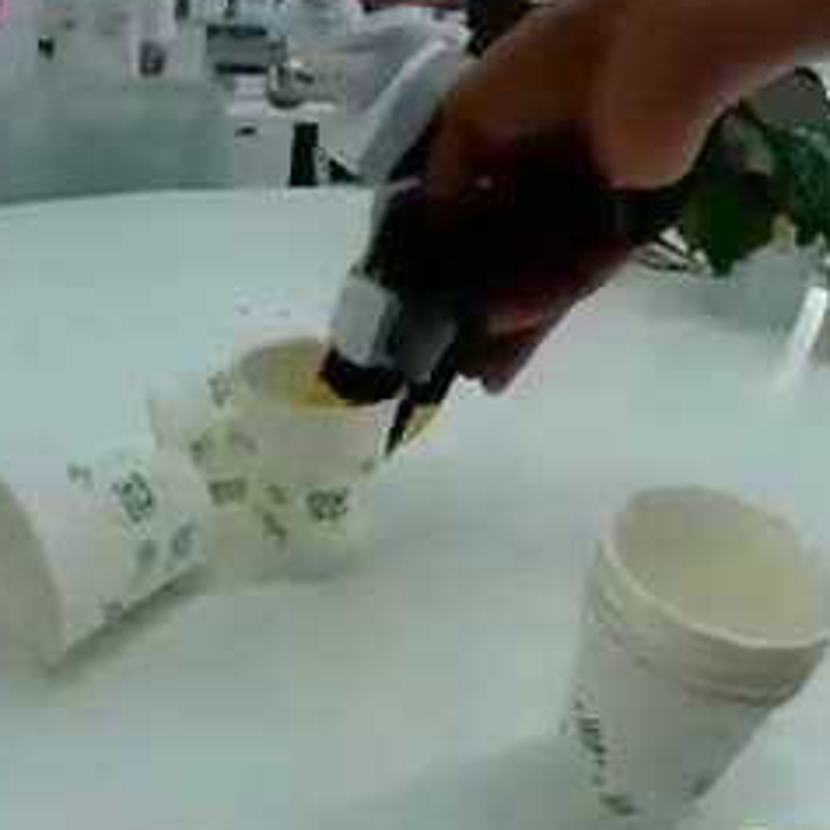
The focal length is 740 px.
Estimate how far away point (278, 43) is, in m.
3.272
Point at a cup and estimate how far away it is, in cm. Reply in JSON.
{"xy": [712, 562], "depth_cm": 22.5}
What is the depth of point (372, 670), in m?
0.281
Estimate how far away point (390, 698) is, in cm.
27.1
